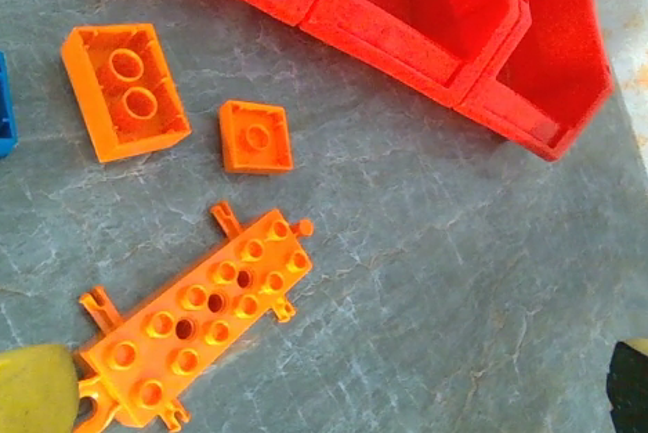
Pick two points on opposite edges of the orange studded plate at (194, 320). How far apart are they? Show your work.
Physical size ≈ 10.1 cm
Opposite edges: (92, 405), (281, 213)
Size in pixels = √((281 - 92)² + (405 - 213)²) = 269 px
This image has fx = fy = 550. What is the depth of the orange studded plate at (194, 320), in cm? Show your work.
Depth = focal length × physical size / size in pixels = 550 × 10.1 / 269 = 20.7 cm
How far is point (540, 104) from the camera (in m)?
0.416
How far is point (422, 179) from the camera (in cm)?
34.2
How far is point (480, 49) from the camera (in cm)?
32.1
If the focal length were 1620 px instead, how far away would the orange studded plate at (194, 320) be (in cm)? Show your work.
Depth = focal length × physical size / size in pixels = 1620 × 10.1 / 269 = 60.8 cm
